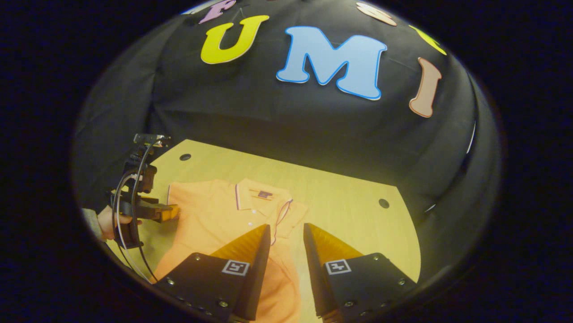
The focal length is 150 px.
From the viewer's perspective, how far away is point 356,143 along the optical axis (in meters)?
0.482

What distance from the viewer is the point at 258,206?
14.73 inches

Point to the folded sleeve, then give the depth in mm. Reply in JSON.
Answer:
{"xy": [289, 216], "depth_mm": 345}

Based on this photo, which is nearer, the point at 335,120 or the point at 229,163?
the point at 335,120

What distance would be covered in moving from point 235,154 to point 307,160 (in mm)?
318

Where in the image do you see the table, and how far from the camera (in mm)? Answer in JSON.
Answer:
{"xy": [349, 211], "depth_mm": 411}

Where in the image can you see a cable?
(117, 216)

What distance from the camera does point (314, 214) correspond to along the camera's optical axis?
0.386 metres

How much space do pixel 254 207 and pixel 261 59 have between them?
1.816 feet

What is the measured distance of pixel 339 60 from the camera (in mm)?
318

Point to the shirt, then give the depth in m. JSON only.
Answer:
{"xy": [210, 215], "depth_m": 0.312}

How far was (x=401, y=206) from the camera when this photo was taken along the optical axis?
0.439m

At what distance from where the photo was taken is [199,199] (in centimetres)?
34.9

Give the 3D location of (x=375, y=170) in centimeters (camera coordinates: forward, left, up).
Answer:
(53.5, -37.8, -2.5)

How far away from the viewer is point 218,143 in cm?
63.8

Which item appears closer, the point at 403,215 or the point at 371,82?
the point at 371,82

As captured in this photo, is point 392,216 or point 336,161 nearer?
point 392,216

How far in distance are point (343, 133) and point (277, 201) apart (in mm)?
342

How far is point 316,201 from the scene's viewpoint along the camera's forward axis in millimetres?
436

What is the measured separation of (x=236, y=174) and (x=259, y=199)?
6.20 inches

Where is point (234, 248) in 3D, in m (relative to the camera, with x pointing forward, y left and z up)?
(0.091, 0.042, -0.076)
